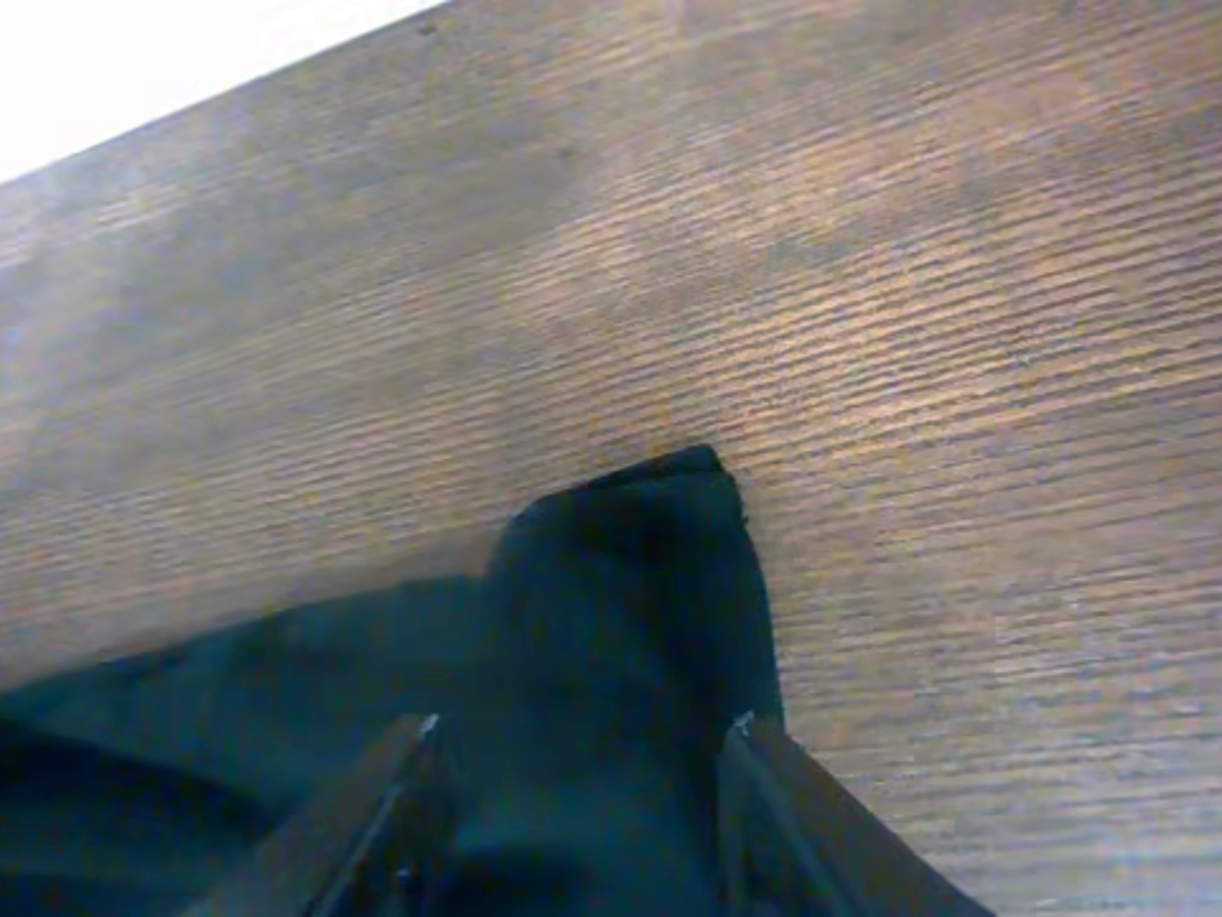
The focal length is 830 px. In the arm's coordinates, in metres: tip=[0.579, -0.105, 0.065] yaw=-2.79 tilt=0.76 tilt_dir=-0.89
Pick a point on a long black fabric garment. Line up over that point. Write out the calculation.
Long black fabric garment: pixel (70, 798)
Where the gripper would land: (687, 732)
Offset right in the image ≈ -0.153 m
Offset up in the image ≈ -0.019 m
Image right, in the arm's axes = (cos(yaw), sin(yaw)) = (cos(-2.79), sin(-2.79)) = (-0.939, -0.344)
Image up, in the arm's axes = (-sin(yaw), cos(yaw)) = (0.344, -0.939)
Move = offset right × image right + offset up × image up = -0.153 × (-0.939, -0.344) + (-0.019) × (0.344, -0.939) = (0.137, 0.070) m
Target = tip + move = (0.579, -0.105) + (0.137, 0.070) = (0.716, -0.035) m
Length of the move = √(0.137² + 0.070²) = 0.154 m
Already lined up (within 0.02 m)? 0.154 ≥ 0.02, so no
